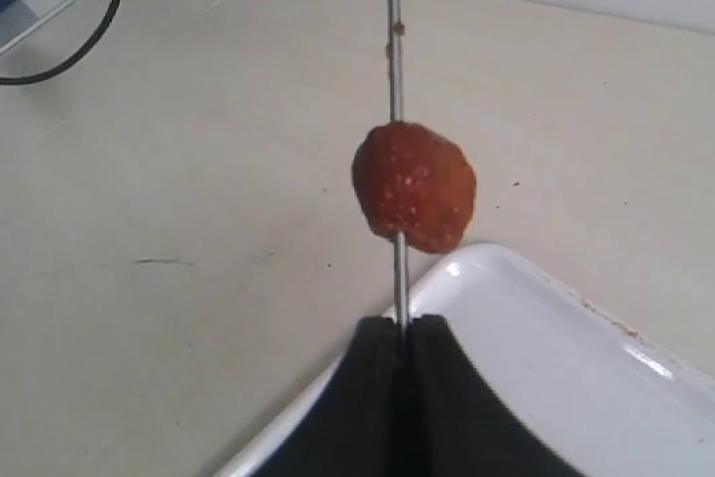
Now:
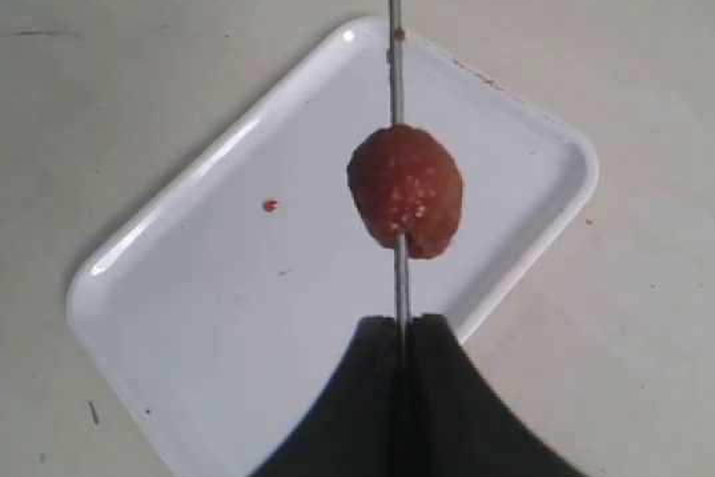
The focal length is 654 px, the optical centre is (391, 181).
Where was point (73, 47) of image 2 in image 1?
[182, 277]
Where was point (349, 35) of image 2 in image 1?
[454, 269]
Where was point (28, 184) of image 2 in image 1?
[111, 435]
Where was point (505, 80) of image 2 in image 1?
[653, 330]
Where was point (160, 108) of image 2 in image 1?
[251, 349]
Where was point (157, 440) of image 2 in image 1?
out of view
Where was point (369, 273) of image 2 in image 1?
out of view
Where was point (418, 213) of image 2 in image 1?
moved
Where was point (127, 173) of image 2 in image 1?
[206, 430]
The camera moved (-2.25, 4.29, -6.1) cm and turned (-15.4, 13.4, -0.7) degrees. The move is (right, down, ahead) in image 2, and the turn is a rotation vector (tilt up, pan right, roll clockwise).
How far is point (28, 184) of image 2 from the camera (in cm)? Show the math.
Same point in image 1: (111, 435)
Lens distortion: small
Corrected for the turn = (111, 435) rotated by (15.4, -13.4, 0.7) degrees = (-69, 263)
Parallax in x = -69 - 28 = -97 px
Pixels from centre = -69 - 391 = -460 px
Depth = (focal length * move right - pixels from centre * move ahead) / parallax = (654 * (-2.25) - (-460) * (-6.1)) / (-97) = (-1471.5 - 2806) / (-97) = -4277.5 / (-97) = 44.1 cm
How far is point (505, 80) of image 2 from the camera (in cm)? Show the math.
Same point in image 1: (653, 330)
Lens distortion: small
Corrected for the turn = (653, 330) rotated by (15.4, -13.4, 0.7) degrees = (483, 149)
Parallax in y = 149 - 80 = 69 px
Pixels from centre = 149 - 181 = -32 px
Depth = (focal length * move down - pixels from centre * move ahead) / parallax = (654 * 4.29 - (-32) * (-6.1)) / 69 = (2805.66 - 195.2) / 69 = 2610.46 / 69 = 37.8 cm
